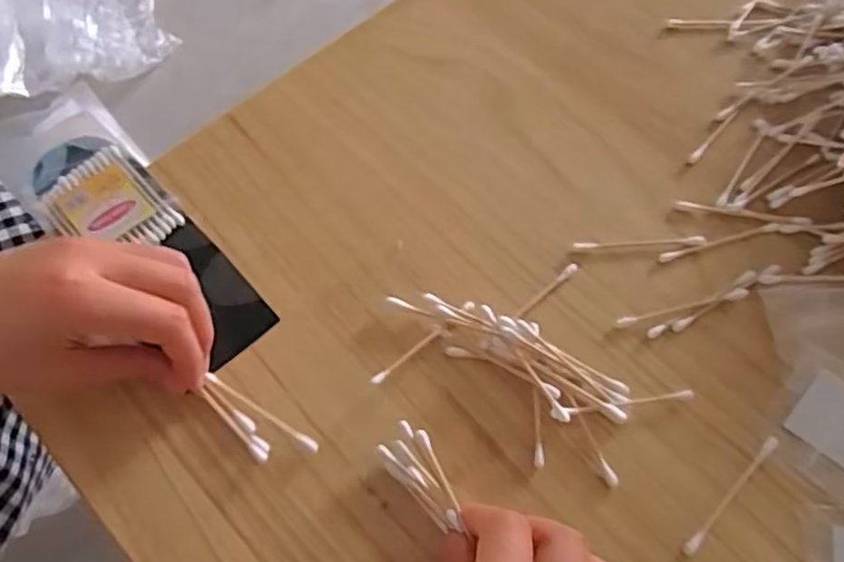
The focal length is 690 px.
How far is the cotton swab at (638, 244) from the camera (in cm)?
36.0
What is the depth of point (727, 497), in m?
0.31
